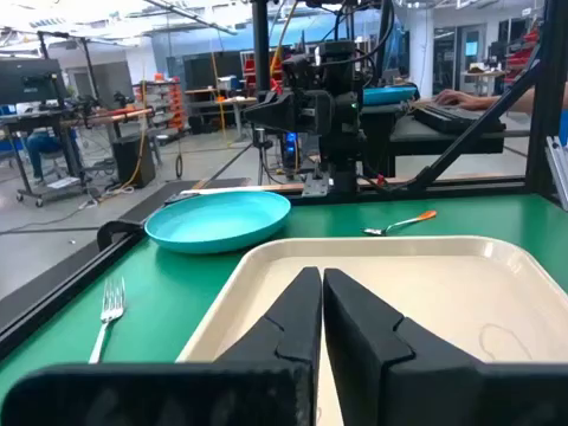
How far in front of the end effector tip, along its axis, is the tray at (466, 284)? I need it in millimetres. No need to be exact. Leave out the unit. 326
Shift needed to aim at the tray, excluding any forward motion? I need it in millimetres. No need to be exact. right: 214 / down: 188
